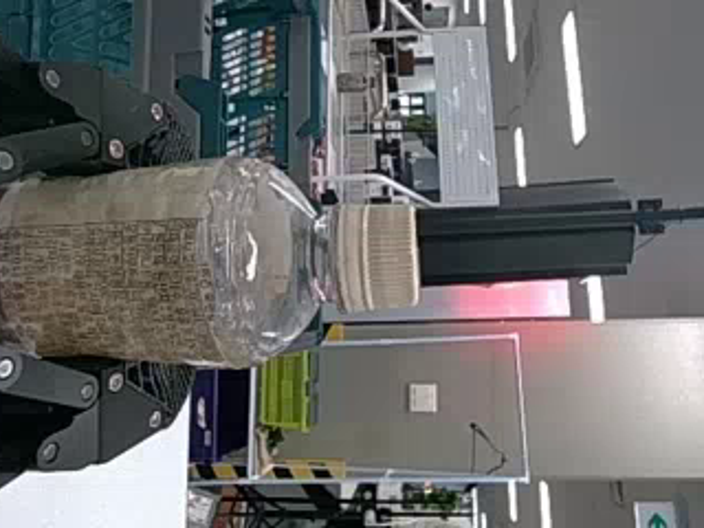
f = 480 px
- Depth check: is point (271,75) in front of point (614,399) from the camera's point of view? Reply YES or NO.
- YES
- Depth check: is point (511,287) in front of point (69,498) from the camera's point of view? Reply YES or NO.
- NO
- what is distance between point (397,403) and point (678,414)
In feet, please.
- 4.1 feet
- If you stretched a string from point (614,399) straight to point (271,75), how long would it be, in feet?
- 6.9 feet
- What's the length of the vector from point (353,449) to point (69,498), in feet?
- 6.1 feet
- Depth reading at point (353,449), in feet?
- 7.3 feet
